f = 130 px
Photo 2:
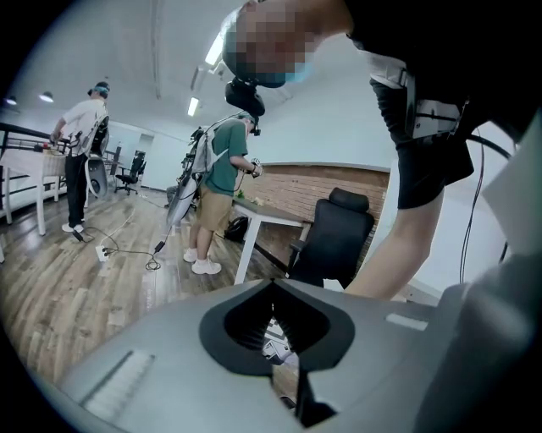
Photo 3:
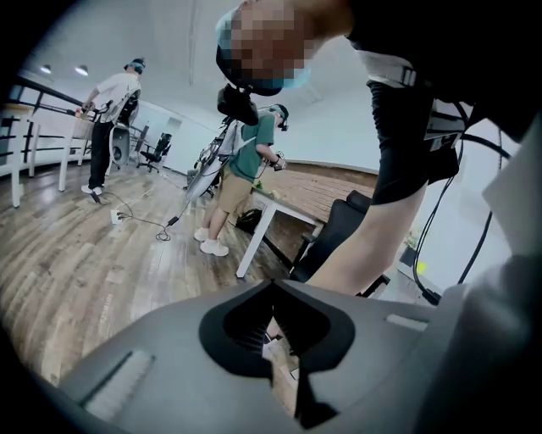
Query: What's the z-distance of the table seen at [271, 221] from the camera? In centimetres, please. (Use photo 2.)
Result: 97.4 cm.
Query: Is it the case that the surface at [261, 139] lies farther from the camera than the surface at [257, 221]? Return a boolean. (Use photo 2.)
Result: True
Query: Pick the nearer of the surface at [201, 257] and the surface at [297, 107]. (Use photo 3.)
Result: The surface at [201, 257].
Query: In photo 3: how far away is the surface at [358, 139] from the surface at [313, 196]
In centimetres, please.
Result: 85.6 cm.
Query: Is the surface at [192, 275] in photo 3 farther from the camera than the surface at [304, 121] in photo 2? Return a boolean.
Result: False
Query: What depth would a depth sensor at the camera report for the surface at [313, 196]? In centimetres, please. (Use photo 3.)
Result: 157.9 cm.
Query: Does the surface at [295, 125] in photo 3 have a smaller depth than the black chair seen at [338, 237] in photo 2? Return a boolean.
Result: False
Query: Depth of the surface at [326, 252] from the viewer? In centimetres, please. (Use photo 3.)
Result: 94.8 cm.
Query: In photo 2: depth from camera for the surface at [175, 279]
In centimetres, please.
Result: 83.4 cm.
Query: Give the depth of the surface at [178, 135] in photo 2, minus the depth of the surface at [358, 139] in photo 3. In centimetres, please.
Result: 209.0 cm.
